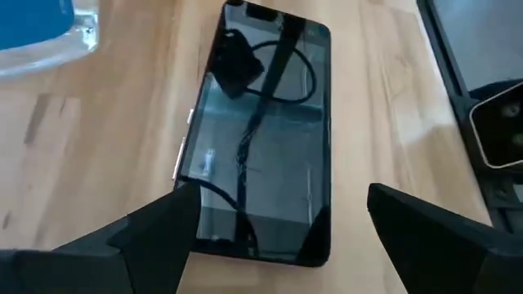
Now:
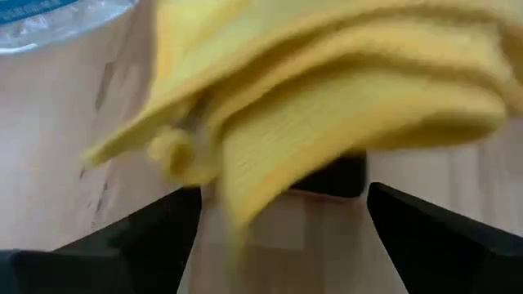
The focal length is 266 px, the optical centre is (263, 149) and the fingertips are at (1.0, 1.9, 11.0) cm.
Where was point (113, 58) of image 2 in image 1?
[46, 90]
